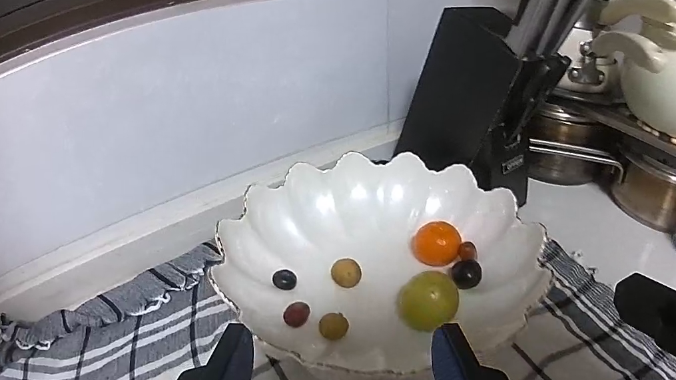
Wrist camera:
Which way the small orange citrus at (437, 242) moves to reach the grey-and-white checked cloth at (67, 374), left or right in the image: left.
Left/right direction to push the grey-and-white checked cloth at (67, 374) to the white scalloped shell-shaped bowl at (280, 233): right.
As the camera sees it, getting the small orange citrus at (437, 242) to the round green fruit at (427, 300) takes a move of 2.2 centimeters left, 4.3 centimeters down and 6.5 centimeters back.
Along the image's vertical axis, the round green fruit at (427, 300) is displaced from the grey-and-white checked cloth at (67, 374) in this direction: up.
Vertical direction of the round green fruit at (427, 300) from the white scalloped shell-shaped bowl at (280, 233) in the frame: down
